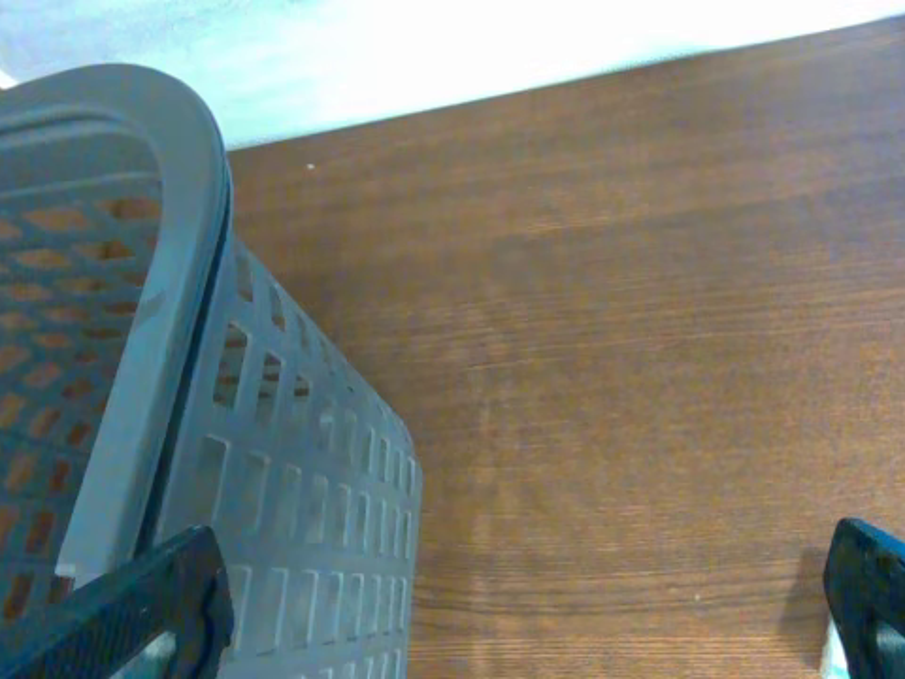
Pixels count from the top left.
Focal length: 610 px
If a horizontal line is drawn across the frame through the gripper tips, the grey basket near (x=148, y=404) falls above it.
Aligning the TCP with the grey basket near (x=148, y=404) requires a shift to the left.
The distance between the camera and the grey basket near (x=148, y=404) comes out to 14.2 centimetres.
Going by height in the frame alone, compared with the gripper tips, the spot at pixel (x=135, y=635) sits lower.
